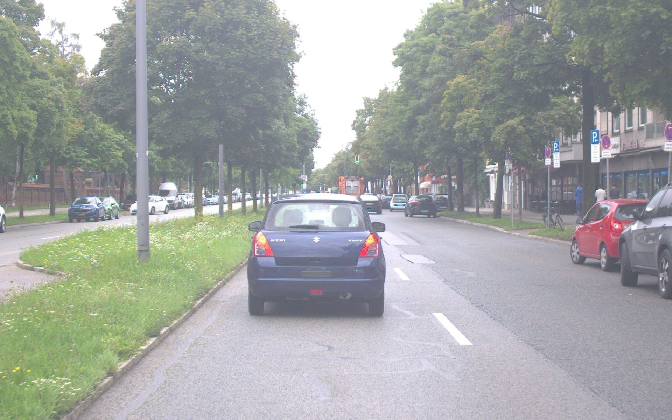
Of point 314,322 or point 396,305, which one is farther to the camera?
point 396,305

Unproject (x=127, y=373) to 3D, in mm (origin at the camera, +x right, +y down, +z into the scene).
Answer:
(-1585, 1277, 9198)

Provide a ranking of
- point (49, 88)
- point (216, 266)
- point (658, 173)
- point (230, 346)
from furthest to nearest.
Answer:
point (49, 88), point (658, 173), point (216, 266), point (230, 346)

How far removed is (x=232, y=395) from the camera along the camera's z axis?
8.90m

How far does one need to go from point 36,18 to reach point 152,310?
53.0m

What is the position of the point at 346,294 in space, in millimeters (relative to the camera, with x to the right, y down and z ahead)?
(149, 1009, 13768)

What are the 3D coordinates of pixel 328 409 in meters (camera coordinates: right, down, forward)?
(-0.04, 1.43, 8.48)

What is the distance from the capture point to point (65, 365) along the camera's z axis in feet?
27.8

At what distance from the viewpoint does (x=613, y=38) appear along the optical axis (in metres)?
23.4

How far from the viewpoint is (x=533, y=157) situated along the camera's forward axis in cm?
5091

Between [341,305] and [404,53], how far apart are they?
6258 cm

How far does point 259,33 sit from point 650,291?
68.0ft

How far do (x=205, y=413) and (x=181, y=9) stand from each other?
31.3 m

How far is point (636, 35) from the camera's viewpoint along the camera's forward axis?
23823mm

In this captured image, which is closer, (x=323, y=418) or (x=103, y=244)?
(x=323, y=418)

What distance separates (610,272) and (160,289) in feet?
40.9

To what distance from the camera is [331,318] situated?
1455 centimetres

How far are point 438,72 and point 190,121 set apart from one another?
3865cm

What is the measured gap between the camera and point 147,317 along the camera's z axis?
12.0 metres

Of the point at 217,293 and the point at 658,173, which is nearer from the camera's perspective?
the point at 217,293

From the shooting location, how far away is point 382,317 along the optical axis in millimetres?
14112

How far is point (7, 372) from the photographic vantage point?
817 cm

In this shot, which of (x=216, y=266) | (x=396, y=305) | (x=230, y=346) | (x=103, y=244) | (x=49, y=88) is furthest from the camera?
(x=49, y=88)
